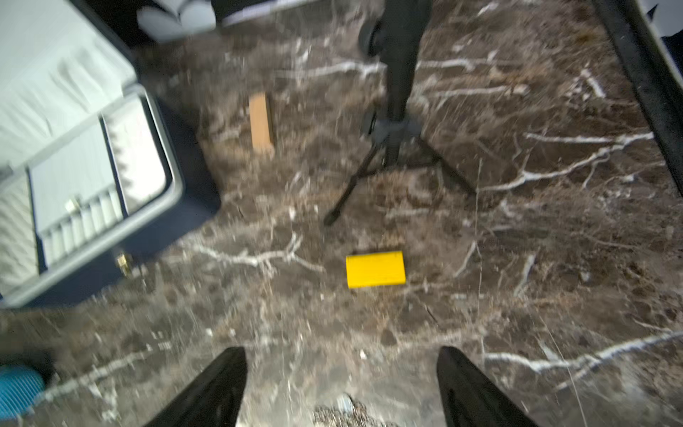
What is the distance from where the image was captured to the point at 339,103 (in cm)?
31.8

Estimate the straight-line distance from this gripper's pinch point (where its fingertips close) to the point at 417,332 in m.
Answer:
0.171

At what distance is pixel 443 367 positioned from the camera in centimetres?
8.8

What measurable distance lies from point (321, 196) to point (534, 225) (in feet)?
0.745

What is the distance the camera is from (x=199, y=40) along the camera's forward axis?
39.3 cm

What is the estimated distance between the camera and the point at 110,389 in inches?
10.94

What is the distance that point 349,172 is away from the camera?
11.50 inches

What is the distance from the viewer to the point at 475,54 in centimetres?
30.1

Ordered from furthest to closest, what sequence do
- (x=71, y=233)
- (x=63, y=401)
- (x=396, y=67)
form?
1. (x=63, y=401)
2. (x=71, y=233)
3. (x=396, y=67)

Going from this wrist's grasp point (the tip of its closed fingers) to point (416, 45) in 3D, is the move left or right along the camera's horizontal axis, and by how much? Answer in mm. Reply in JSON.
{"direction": "right", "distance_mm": 42}

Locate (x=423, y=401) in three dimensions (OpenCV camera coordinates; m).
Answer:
(0.079, 0.158, 0.223)

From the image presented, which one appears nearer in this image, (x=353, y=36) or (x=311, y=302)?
(x=311, y=302)

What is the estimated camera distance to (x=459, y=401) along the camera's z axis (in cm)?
7.7

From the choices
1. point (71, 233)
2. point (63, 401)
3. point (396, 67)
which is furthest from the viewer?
point (63, 401)

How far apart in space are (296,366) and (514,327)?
21.7 cm

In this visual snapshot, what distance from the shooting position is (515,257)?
23.8 centimetres

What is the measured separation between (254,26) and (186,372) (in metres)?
0.459

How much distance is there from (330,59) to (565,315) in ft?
1.262

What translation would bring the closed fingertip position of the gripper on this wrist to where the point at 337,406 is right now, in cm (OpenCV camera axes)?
(-0.1, 12.0, 13.9)

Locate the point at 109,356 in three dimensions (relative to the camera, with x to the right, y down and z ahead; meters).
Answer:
(-0.277, 0.153, 0.288)

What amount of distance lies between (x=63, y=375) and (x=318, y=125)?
42.9 centimetres

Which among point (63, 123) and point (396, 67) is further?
point (63, 123)

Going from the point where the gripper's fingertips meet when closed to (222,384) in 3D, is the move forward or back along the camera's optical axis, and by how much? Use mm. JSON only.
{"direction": "back", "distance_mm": 19}

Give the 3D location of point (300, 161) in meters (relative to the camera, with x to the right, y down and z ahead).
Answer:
(-0.048, -0.069, 0.307)

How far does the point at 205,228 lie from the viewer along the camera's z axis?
30.7 centimetres

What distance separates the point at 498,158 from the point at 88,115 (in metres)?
0.484

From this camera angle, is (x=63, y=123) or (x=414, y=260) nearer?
(x=414, y=260)
